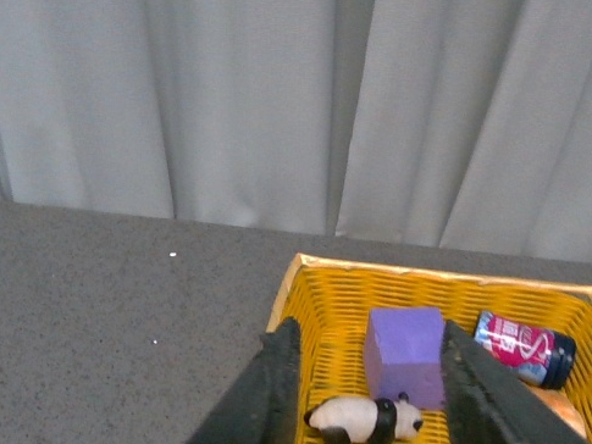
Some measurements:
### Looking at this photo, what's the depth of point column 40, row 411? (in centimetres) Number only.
37.6

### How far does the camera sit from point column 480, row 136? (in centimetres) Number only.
48.5

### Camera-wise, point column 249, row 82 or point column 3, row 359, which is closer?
point column 3, row 359

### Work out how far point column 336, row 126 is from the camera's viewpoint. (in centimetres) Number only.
52.0

